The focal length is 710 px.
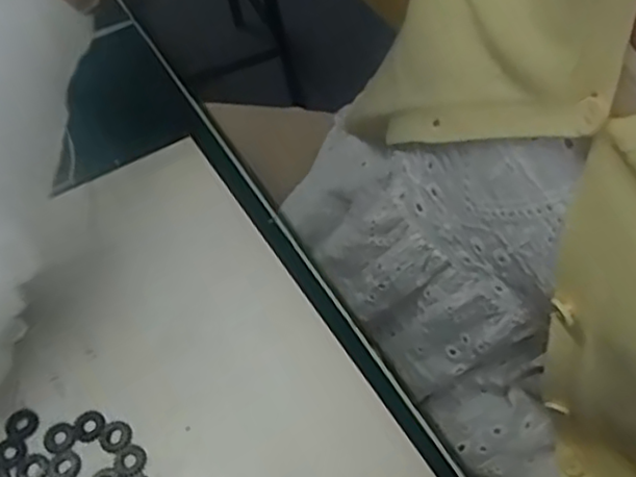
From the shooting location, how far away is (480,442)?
0.387 metres

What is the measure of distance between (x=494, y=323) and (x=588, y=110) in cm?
13.6

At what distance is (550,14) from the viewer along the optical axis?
0.234 meters

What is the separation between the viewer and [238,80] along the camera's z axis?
120.7 cm

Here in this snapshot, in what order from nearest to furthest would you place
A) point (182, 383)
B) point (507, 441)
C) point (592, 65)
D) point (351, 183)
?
point (592, 65), point (182, 383), point (507, 441), point (351, 183)

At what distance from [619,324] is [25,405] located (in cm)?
21.6

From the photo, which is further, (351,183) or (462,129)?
(351,183)

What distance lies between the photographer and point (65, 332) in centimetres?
27.1

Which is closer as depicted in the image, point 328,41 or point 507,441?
point 507,441

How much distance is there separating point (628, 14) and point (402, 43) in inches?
4.79

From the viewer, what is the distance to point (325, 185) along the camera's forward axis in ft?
1.530

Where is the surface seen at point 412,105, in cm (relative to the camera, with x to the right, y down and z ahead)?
(4.2, -5.9, 31.6)

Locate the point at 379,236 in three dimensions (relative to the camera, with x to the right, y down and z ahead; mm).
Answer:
(32, -1, 368)

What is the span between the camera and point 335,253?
397 mm

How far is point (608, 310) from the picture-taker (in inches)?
10.20

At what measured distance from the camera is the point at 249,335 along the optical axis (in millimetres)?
266

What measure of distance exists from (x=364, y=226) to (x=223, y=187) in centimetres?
9.2

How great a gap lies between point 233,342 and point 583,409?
159mm

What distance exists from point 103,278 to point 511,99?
17.2 centimetres

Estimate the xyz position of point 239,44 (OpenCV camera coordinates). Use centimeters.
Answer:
(-16.7, -41.6, 153.2)

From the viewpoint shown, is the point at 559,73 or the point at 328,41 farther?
the point at 328,41

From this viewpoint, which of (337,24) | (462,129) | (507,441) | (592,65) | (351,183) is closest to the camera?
(592,65)

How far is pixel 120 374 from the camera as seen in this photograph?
0.851 ft
